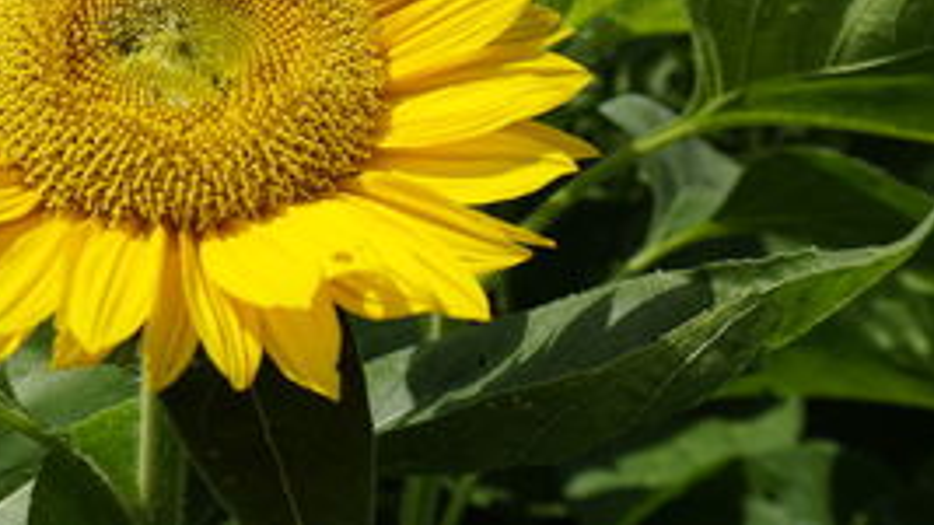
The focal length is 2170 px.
> Depth to the sunflower center disc, please. No need to be exact.
0.48 meters.
> Checking: how far is the green leaf seen at (606, 355) from my camera right now? No need to be exact.
0.44 meters.
